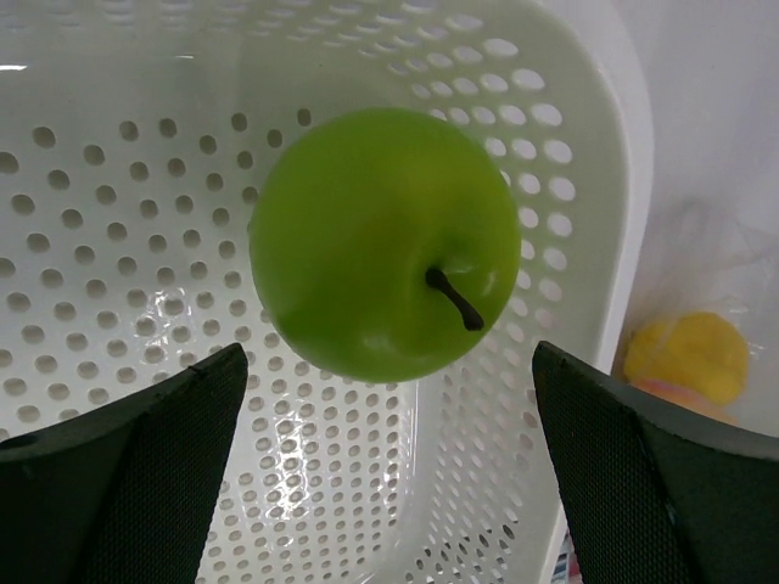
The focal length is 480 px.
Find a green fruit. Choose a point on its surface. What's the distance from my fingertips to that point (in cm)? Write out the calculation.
Where the fingertips would meet: at (384, 346), depth ≈ 14.9 cm
Green fruit: at (385, 213), depth ≈ 11.5 cm
Ahead = object depth - fingertip depth = 11.5 - 14.9 = -3.4 cm
Right of the fingertips ≈ 0.1 cm
Down from the fingertips ≈ -3.6 cm
Distance = √(ahead² + right² + down²) = √((-3.4)² + 0.1² + (-3.6)²) = 5.0 cm
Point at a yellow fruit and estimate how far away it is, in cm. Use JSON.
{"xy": [696, 352], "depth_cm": 27.3}
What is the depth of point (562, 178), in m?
0.13
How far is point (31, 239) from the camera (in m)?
0.14
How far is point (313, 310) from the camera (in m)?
0.12
